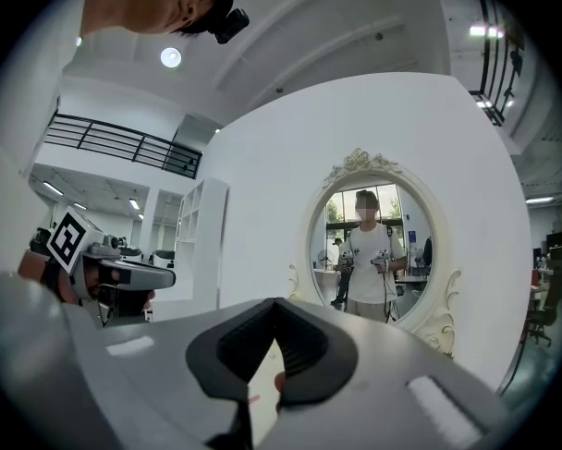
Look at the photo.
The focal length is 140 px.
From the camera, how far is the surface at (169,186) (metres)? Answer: Depth: 2.554m.
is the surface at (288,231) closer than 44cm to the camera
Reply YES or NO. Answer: NO.
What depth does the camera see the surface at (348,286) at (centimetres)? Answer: The depth is 47.6cm.
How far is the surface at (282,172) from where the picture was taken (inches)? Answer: Close to 31.4in.
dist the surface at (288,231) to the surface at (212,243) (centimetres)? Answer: It comes to 87.1cm.
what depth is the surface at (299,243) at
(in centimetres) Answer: It's about 59.4cm away.
